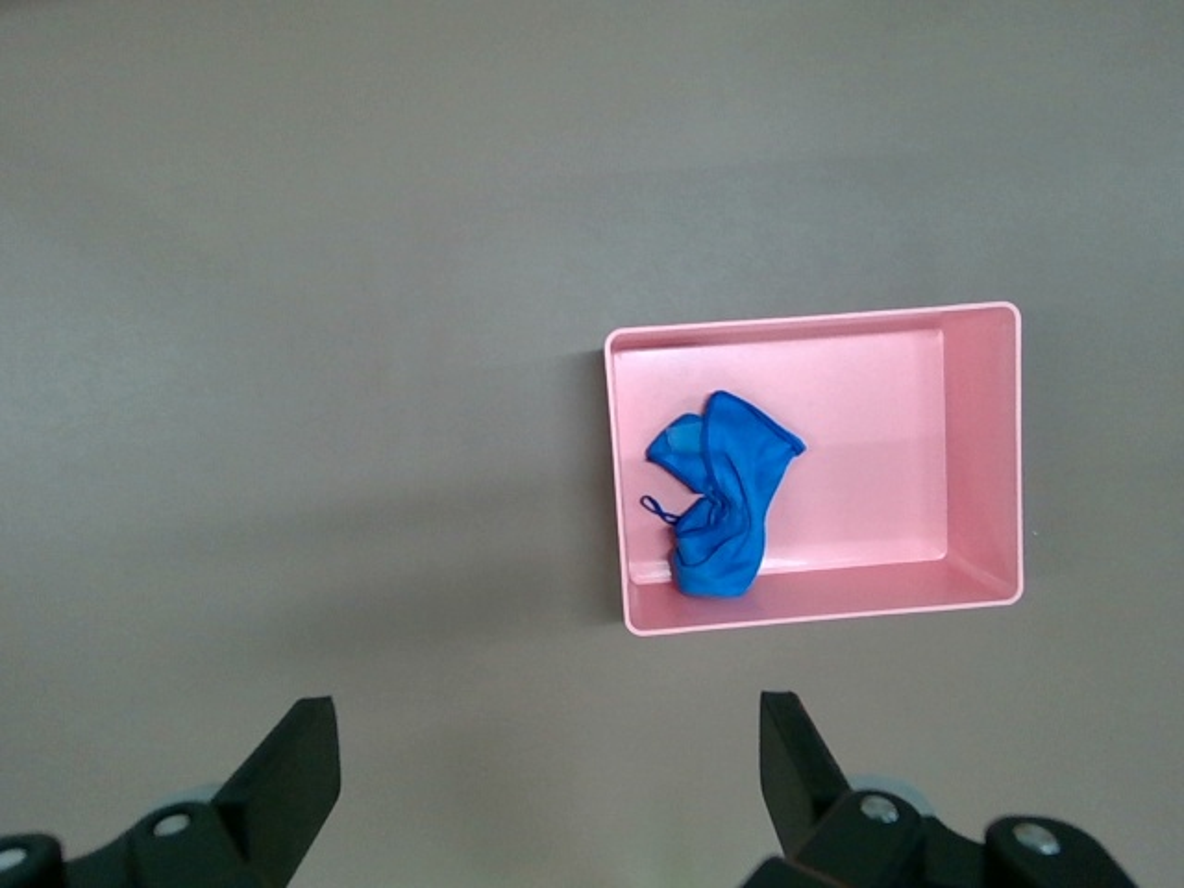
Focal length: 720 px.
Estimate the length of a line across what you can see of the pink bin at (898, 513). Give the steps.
True span: about 33.3 cm
Edges: (616, 483), (1020, 455)
Apparent span = sqrt((1020 - 616)^2 + (483 - 455)^2) = 405 px
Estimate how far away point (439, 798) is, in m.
0.69
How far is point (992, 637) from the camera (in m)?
0.68
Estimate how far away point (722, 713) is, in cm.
68.0
